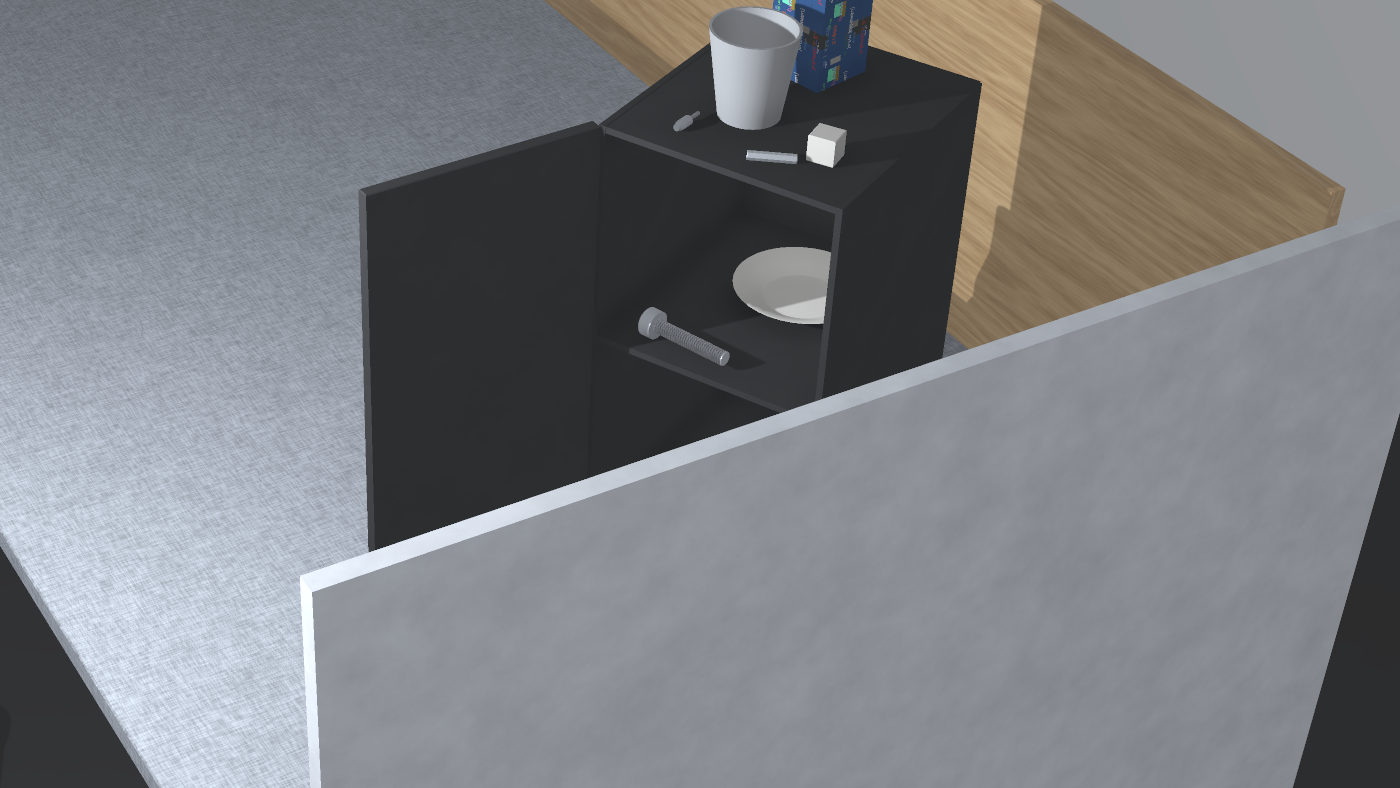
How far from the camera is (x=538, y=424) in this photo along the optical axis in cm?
247.2

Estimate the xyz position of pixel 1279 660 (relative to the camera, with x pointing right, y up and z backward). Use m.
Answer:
(0.600, -0.276, -2.475)

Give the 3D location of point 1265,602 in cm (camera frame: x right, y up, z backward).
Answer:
(56.7, -20.9, -239.6)

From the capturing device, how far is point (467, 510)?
2475 millimetres

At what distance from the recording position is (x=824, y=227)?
8.600 feet

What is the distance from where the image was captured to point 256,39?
345.7 centimetres

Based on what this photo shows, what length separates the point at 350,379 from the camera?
2.792m

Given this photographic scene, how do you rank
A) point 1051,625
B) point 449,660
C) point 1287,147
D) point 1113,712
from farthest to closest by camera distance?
1. point 1287,147
2. point 1113,712
3. point 1051,625
4. point 449,660

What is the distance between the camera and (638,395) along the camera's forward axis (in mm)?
2594

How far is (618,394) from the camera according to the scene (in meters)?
2.548

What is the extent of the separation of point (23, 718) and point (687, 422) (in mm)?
1408

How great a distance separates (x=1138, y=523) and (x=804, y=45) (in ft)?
1.908

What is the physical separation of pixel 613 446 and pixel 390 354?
36.2 cm

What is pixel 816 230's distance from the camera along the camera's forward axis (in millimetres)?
2629

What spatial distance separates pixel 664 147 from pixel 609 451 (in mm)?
423

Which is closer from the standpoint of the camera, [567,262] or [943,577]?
[943,577]

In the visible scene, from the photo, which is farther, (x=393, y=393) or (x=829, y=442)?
(x=393, y=393)
